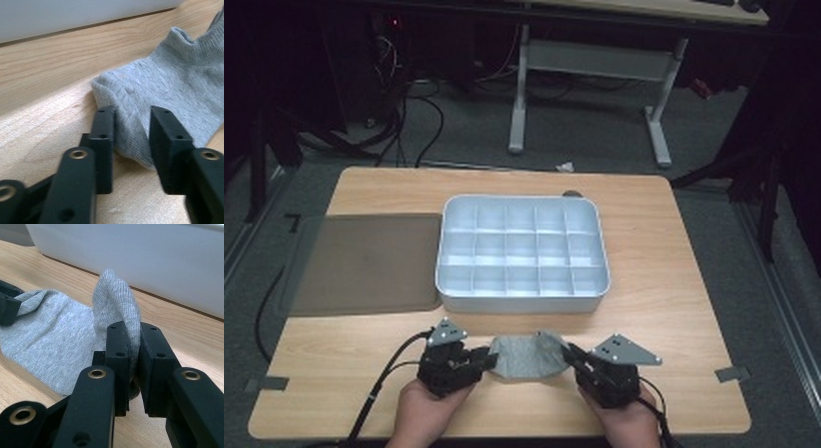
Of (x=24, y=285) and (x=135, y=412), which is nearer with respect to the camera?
(x=135, y=412)

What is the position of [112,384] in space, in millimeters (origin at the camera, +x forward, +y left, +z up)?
(65, 0, -14)

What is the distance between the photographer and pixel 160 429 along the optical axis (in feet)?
0.439

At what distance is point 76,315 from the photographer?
0.630 feet

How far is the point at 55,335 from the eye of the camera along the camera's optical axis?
182 millimetres

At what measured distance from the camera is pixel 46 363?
6.59 inches

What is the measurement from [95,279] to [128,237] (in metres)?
0.071

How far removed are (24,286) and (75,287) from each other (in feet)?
0.192

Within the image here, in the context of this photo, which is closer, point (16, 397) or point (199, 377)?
point (199, 377)

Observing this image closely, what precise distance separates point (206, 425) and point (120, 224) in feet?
0.519

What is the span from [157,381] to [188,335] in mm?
111

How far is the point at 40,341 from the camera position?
0.181 m

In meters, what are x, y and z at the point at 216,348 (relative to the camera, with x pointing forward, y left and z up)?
(0.165, -0.080, -0.010)

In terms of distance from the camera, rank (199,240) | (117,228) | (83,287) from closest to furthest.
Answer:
1. (199,240)
2. (117,228)
3. (83,287)

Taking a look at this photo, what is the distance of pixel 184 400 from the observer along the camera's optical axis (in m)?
0.062

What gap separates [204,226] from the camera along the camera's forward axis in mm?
130

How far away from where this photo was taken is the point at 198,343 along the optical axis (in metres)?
0.170

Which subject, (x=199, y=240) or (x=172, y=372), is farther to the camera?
(x=199, y=240)

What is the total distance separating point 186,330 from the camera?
17.9 centimetres

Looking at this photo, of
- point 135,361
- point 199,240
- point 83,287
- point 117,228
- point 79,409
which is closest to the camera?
point 79,409

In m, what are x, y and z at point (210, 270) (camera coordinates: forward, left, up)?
(0.150, -0.069, 0.046)

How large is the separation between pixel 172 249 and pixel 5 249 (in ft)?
0.784

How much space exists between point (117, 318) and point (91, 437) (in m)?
0.070
